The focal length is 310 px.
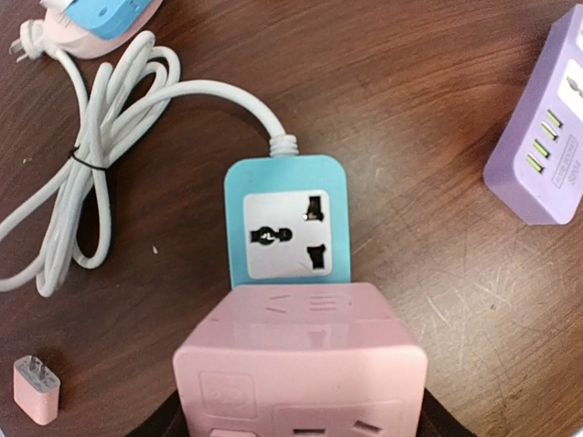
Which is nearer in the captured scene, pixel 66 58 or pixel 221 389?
pixel 221 389

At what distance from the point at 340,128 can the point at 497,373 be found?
0.176 meters

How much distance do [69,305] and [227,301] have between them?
6.50 inches

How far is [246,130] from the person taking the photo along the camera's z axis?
16.2cm

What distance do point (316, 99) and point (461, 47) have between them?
0.098m

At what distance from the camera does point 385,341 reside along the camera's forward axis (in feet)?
0.201

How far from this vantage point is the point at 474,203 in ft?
0.484

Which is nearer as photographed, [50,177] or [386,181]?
[386,181]

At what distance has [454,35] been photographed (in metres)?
0.148

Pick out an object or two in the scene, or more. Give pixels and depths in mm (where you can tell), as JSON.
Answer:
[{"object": "teal socket strip", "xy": [287, 229], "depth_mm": 121}, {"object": "pink cube plug", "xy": [301, 366], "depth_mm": 59}, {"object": "small pink charger", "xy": [38, 389]}]

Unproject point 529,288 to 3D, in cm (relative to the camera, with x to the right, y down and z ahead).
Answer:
(14.2, 4.1, 14.2)

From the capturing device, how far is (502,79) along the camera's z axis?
145 millimetres

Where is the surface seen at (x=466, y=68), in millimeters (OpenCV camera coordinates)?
(103, -90, 147)

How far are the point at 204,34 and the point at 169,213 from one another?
114 mm

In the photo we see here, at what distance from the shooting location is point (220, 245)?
16.3 centimetres

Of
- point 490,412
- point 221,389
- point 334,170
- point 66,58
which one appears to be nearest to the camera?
point 221,389

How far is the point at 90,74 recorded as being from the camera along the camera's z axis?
176 mm

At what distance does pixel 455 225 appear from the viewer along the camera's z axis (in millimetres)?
149
